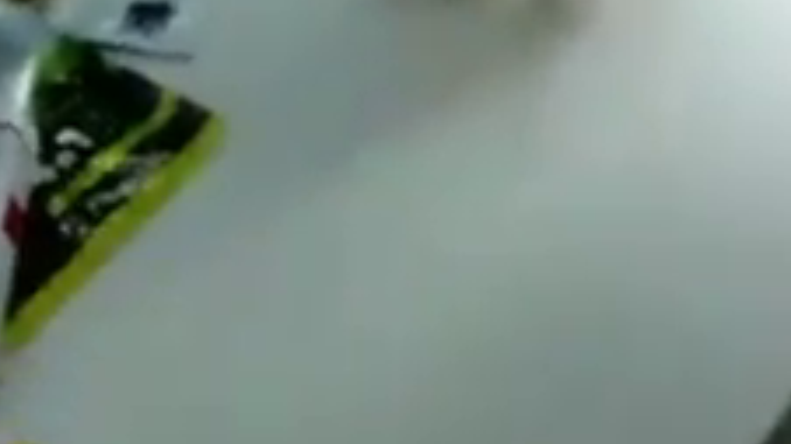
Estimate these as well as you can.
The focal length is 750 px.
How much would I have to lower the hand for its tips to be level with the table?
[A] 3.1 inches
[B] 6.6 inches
[A]
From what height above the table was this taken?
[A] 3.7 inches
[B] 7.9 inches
[B]
